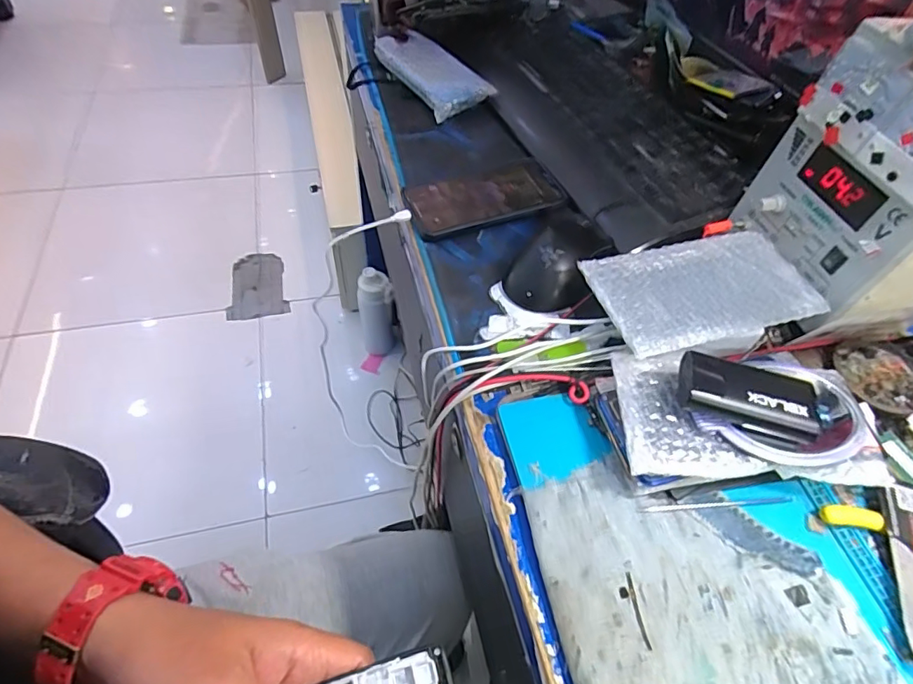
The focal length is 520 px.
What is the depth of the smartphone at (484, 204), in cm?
53.3
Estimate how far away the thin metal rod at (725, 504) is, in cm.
35.2
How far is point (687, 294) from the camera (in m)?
0.410
